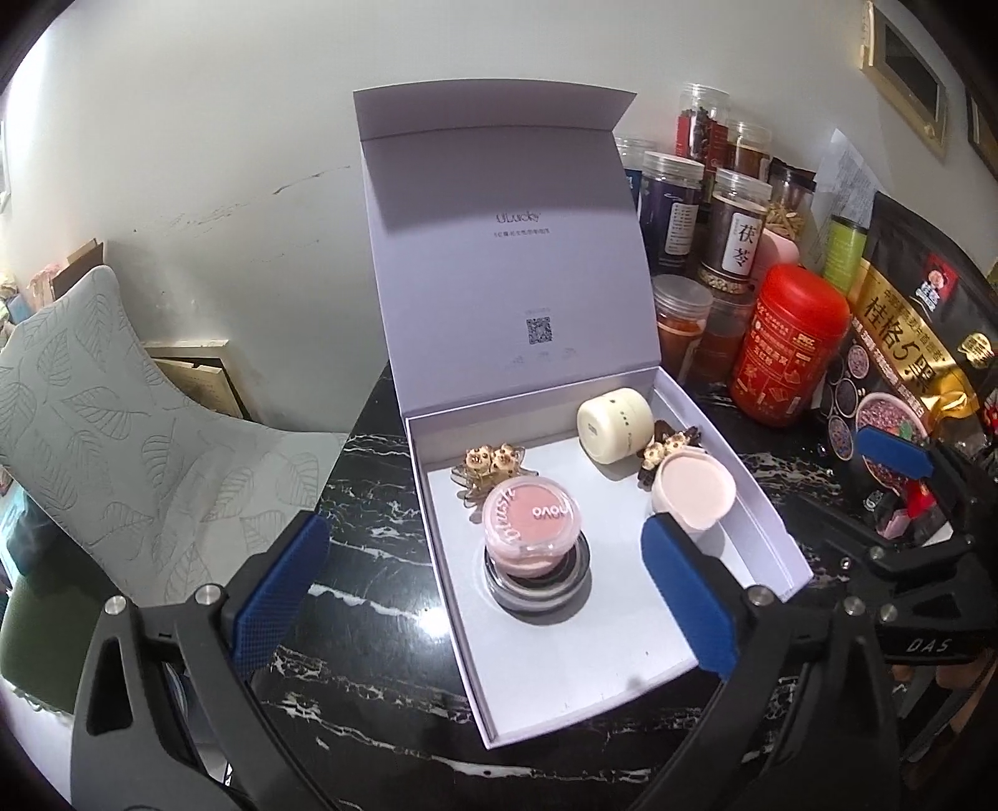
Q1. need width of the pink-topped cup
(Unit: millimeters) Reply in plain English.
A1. Width-wise, the pink-topped cup comes in at 54 millimetres.

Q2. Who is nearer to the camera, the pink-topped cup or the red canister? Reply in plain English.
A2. Weighing the pink-topped cup against the red canister for camera distance, the nearer is the pink-topped cup.

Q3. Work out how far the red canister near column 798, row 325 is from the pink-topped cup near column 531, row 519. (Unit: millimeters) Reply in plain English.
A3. The pink-topped cup near column 531, row 519 lies at a distance from the red canister near column 798, row 325 of about 290 millimetres.

